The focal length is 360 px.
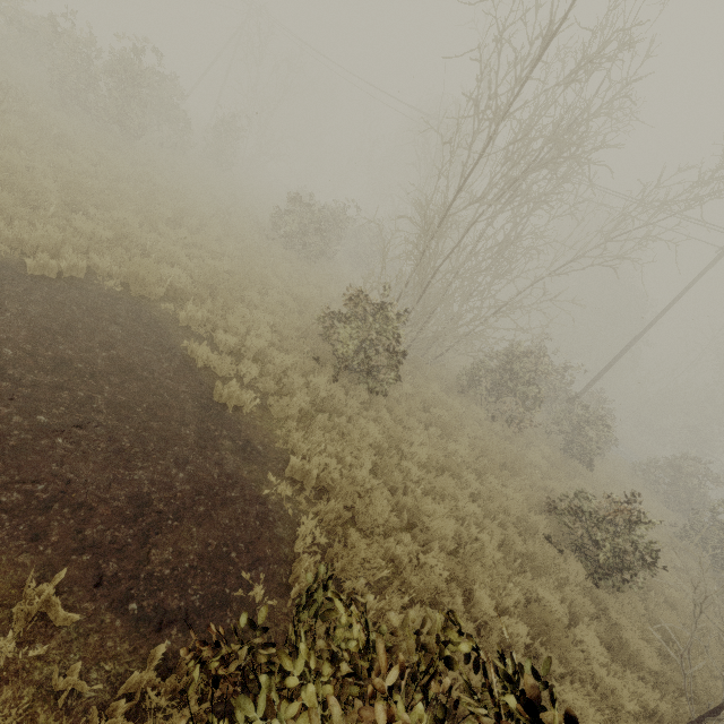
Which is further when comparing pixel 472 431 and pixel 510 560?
pixel 472 431

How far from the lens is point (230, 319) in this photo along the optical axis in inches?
310

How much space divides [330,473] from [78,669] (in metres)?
4.02

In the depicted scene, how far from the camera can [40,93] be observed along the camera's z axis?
14.0m

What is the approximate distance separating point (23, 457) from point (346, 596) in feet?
12.4

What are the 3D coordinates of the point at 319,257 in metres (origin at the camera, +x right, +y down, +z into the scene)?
(-2.17, -5.36, 18.53)

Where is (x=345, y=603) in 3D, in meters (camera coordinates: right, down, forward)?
(-0.11, 1.59, 2.38)

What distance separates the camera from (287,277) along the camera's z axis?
45.8 feet

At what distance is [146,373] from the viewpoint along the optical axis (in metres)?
5.85

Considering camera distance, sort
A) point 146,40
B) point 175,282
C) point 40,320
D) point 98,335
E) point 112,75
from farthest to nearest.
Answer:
point 146,40 > point 112,75 > point 175,282 > point 98,335 > point 40,320

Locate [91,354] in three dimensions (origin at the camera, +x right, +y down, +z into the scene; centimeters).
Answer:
(-412, -11, 551)

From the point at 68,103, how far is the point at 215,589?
2107cm

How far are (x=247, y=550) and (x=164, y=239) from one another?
8.79 metres

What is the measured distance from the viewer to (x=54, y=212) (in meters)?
7.82

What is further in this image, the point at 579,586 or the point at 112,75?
the point at 112,75

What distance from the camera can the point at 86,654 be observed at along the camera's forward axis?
2.91 metres

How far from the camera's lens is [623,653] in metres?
6.48

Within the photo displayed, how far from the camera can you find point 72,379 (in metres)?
4.96

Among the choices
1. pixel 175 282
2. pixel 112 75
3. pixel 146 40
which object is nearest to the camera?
pixel 175 282

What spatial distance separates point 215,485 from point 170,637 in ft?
5.93

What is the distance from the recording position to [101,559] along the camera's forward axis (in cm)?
348

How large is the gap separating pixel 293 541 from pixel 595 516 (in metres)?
6.81

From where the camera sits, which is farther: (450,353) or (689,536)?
(450,353)
